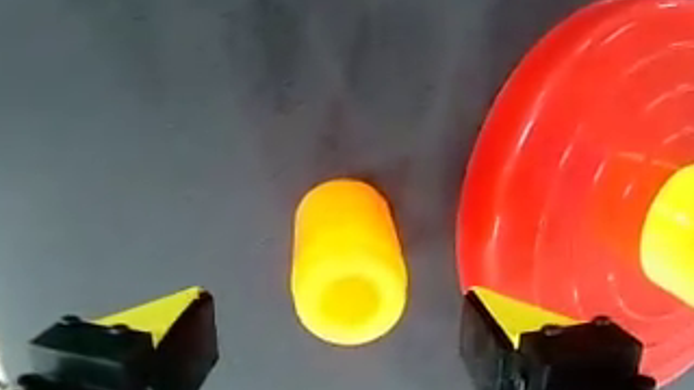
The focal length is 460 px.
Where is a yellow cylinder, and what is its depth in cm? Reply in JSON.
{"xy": [345, 267], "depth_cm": 9.7}
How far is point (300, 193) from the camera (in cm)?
14.9
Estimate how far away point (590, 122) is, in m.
0.125
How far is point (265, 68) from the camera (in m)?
0.143
